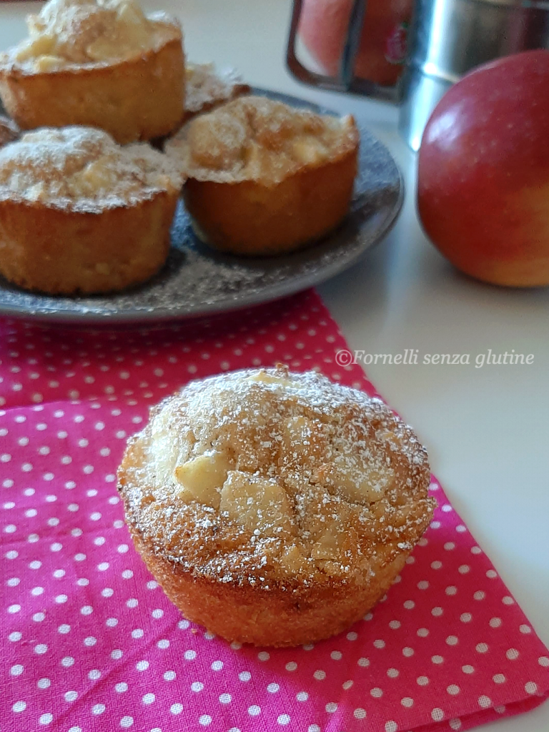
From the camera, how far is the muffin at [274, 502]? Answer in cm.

It's 25 cm away.

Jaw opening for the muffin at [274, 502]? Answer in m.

I'd estimate 0.07 m.

